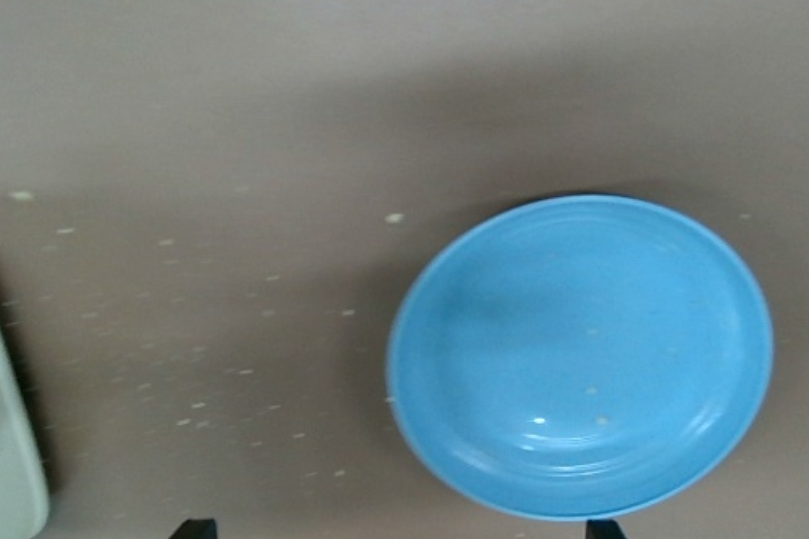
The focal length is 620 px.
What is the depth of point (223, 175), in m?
0.320
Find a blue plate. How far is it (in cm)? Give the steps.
Position in the image: (583, 345)
Edge pixels: (389, 357), (771, 357)
Span in pixels = 771 - 389 = 382 px
Real span ~ 20.2 cm
Distance = focal length * real span / span in pixels = 620 * 20.2 / 382 = 32.8 cm
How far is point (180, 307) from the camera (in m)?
0.352
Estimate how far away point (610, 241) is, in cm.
31.9
